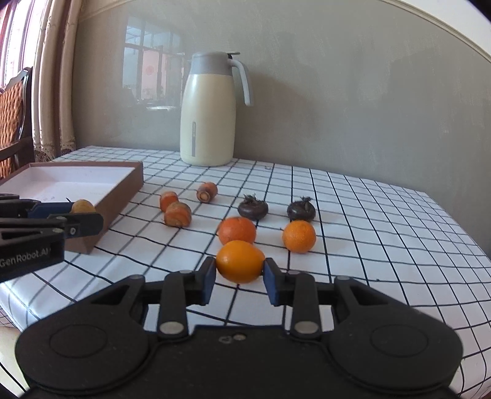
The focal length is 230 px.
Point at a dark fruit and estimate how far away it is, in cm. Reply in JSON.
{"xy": [302, 209], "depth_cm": 31.8}
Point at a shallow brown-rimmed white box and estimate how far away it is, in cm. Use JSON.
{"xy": [75, 176], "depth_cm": 38.7}
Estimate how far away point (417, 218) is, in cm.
36.8
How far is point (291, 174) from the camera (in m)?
0.52
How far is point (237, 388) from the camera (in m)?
0.04
